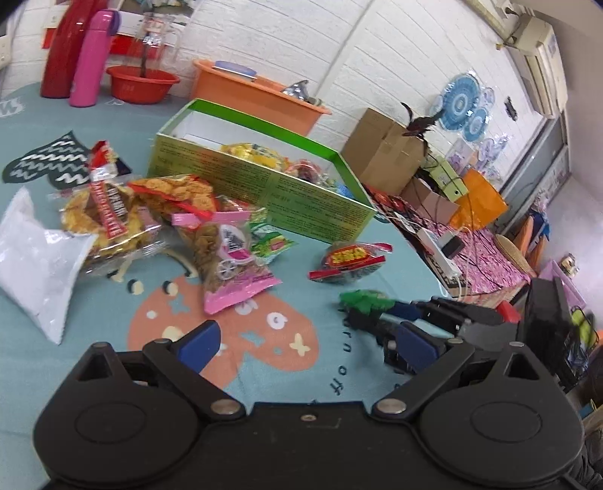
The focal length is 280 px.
How far would I have to move to get from the surface at (254, 268) to the surface at (420, 271) in a straight line? Roughly is fine.
=> Roughly 32 centimeters in a straight line.
How far does the camera sit from the surface at (254, 268)? Roughly is fine.
=> Somewhere near 23 centimeters.
Range to the surface at (314, 310)? Roughly is fine.
=> That's 26 centimeters.
How far back from the lens is the surface at (354, 141)? Roughly is fine.
=> I'd say 91 centimeters.
Is the surface at (252, 37) less than 30 centimeters out from the lens?
=> no
Kindly provide the distance between the surface at (252, 37) and the surface at (314, 310). Roughly is fine.
=> roughly 71 centimeters
Compute the norm of the vector from the surface at (354, 141) to the surface at (242, 235). Roughly is fine.
=> It comes to 82 centimeters.
which one closer to camera, the surface at (242, 235) or the surface at (420, 271)?
=> The surface at (242, 235) is closer.
